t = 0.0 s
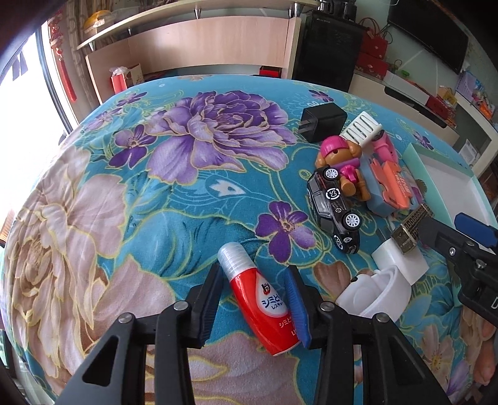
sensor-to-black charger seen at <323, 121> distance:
18.1 cm
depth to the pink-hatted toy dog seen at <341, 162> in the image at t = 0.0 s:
14.5 cm
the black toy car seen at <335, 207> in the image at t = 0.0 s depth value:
12.4 cm
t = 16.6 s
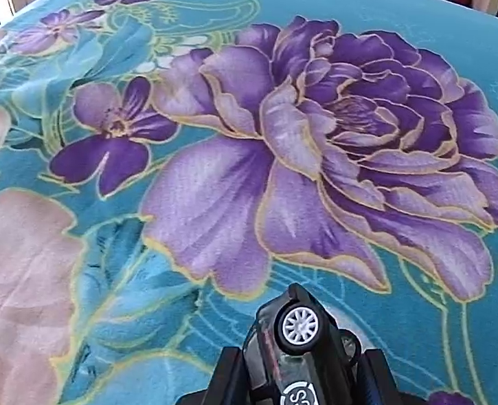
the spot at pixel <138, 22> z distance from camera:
28.4 cm
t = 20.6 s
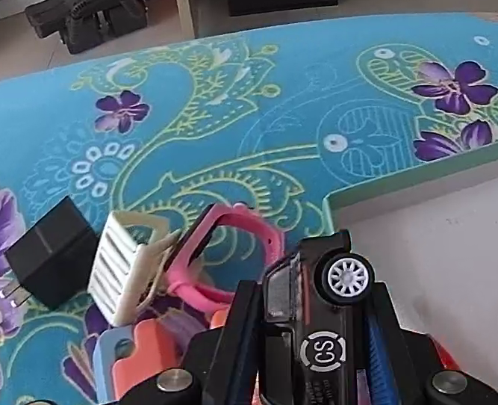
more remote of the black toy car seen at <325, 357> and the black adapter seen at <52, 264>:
The black adapter
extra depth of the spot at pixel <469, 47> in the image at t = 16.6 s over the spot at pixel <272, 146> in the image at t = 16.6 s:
6.1 cm
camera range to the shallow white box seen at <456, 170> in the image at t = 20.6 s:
23.9 cm
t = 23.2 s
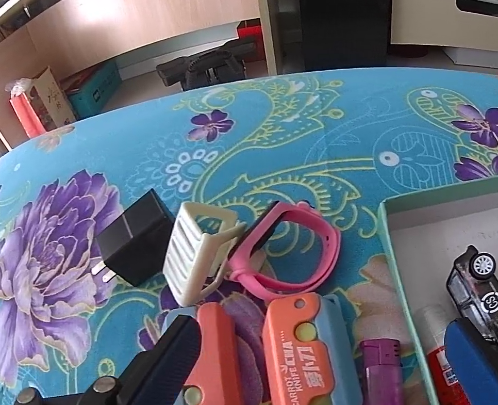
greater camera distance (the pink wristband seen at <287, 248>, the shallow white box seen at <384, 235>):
The pink wristband
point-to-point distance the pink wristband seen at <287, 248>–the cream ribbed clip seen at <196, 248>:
6.4 cm
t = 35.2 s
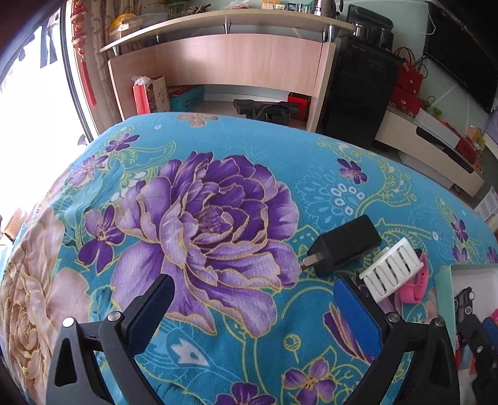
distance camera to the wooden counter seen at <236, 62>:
93.3 cm
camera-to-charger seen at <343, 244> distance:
12.8 cm
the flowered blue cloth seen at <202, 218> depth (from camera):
17.7 cm
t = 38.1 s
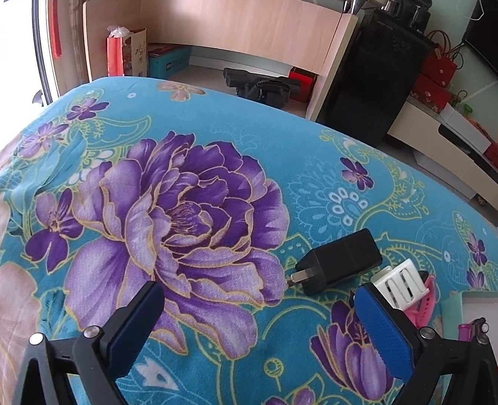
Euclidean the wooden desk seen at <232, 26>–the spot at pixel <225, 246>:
130.0 cm
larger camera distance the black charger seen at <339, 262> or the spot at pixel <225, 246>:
The spot at pixel <225, 246>
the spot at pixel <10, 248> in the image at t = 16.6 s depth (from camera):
16.2 cm
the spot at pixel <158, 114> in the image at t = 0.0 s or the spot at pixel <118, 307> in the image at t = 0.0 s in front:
The spot at pixel <118, 307> in the image at t = 0.0 s
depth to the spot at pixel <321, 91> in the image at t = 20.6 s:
31.4 cm
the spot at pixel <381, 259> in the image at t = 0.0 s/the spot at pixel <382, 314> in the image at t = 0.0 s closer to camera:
The spot at pixel <382, 314> in the image at t = 0.0 s
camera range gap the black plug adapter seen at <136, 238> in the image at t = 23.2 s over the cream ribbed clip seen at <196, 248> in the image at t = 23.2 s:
2.6 cm
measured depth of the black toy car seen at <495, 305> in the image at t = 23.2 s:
10.4 cm
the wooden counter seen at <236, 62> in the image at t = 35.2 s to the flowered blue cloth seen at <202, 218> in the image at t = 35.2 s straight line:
127.0 cm
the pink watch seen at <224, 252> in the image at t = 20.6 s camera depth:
25.3 cm
